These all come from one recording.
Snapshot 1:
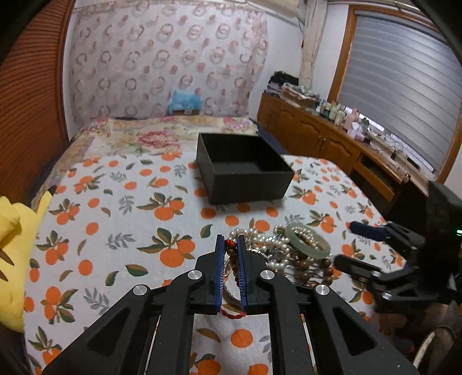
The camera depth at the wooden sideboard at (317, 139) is 55.5 inches.
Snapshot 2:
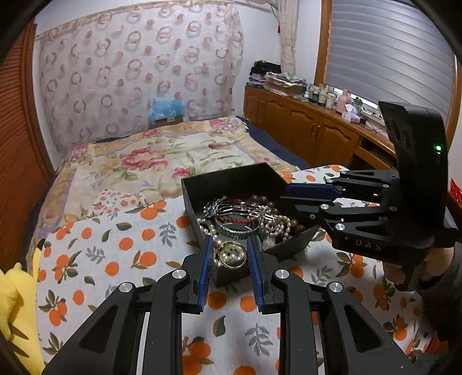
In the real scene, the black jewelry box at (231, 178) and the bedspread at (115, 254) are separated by 7.5 inches, point to point.
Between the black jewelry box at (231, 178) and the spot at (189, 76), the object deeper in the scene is the spot at (189, 76).
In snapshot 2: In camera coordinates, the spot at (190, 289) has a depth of 2.9 inches.
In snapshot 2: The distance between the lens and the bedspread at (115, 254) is 7.4 inches.
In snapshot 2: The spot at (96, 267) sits 6.6 inches from the camera.
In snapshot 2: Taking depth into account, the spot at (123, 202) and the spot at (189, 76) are 64.7 inches apart.
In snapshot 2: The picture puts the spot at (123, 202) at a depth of 23.7 inches.
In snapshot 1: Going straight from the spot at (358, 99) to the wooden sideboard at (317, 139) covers 29.4 inches.
